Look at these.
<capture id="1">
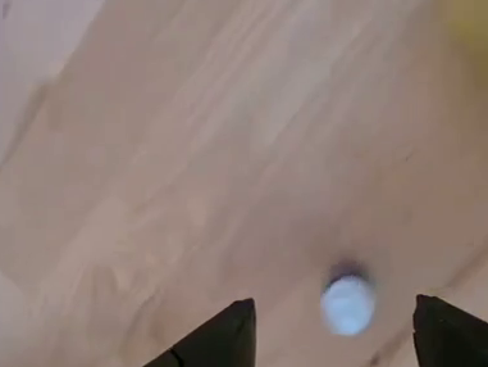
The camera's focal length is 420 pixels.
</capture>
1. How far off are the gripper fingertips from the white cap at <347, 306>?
4.0 cm
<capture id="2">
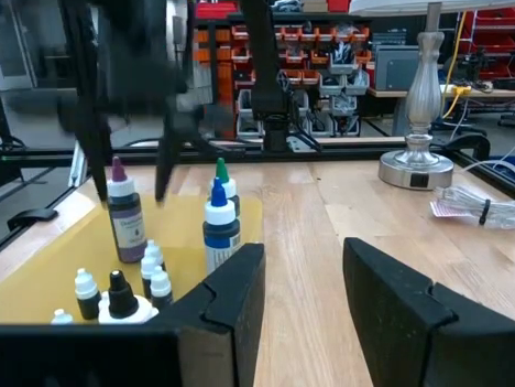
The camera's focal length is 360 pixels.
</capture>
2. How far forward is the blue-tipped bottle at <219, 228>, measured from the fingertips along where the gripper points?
15.4 cm
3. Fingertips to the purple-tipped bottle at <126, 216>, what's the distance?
31.6 cm
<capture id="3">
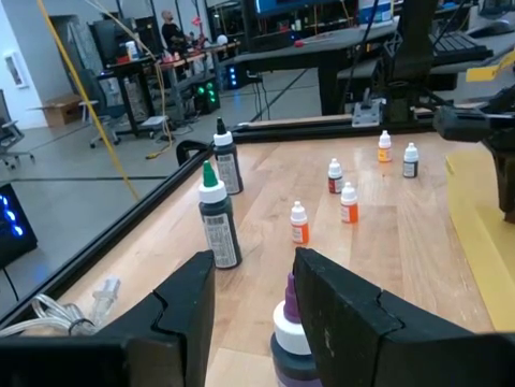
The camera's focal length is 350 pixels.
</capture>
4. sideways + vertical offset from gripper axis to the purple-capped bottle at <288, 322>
right 3.3 cm / down 9.1 cm
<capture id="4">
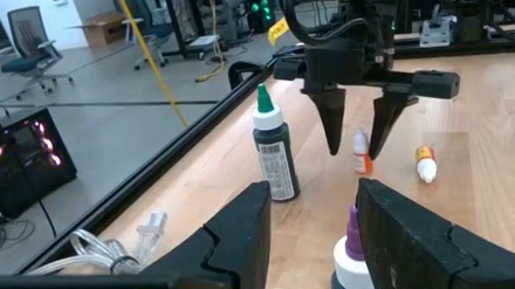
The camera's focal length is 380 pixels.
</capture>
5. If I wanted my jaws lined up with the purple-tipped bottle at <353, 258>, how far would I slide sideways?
right 3.3 cm
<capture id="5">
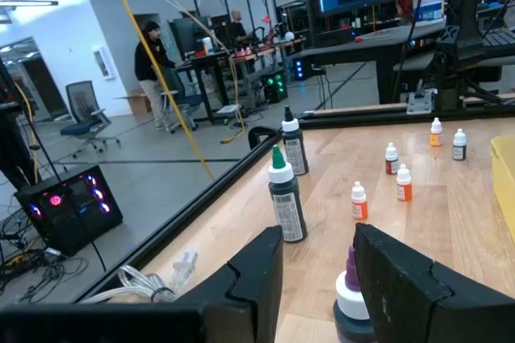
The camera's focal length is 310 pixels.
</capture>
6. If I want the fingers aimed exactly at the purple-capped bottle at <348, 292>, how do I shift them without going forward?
right 3.1 cm / down 9.1 cm
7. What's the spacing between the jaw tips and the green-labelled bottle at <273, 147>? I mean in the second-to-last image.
25.0 cm
